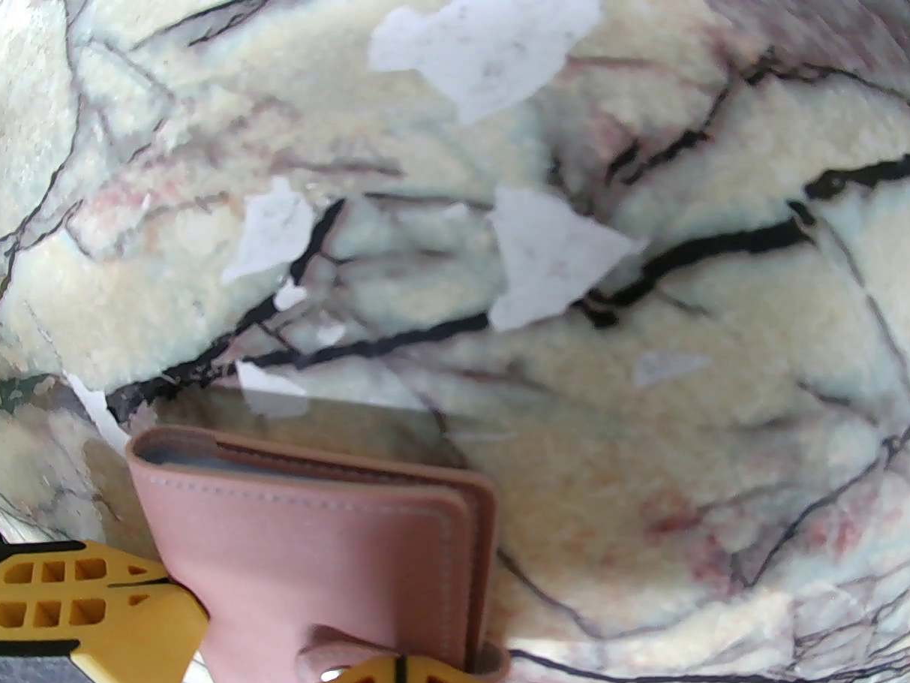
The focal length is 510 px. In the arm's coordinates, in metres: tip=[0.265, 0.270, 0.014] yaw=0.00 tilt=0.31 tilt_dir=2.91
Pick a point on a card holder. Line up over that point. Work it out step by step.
Card holder: at (319, 558)
Spot straight below the gripper: (415, 638)
Gap right in the image ≈ -0.017 m
Gap up in the image ≈ 0.018 m
Image right, in the arm's axes = (cos(yaw), sin(yaw)) = (cos(0.00), sin(0.00)) = (1.000, 0.000)
Image up, in the arm's axes = (-sin(yaw), cos(yaw)) = (0.000, 1.000)
Move = gap right × image right + gap up × image up = -0.017 × (1.000, 0.000) + 0.018 × (0.000, 1.000) = (-0.017, 0.018) m
New position = tip + move = (0.265, 0.270) + (-0.017, 0.018) = (0.248, 0.288) m
Distance to move = √((-0.017)² + 0.018²) = 0.025 m
Lined up before moving (within 0.02 m)? 0.025 ≥ 0.02, so no
